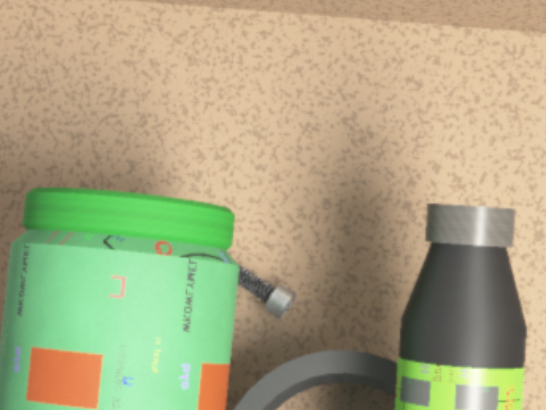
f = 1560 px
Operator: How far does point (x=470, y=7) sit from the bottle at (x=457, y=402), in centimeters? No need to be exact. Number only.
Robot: 18
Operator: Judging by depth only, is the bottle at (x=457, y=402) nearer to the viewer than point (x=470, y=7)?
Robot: yes
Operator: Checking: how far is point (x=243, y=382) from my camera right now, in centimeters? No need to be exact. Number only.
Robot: 62
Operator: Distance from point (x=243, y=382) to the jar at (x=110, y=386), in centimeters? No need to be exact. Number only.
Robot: 11
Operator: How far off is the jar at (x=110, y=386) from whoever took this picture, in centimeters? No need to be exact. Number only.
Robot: 51
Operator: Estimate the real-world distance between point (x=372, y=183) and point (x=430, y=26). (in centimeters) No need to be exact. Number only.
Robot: 7
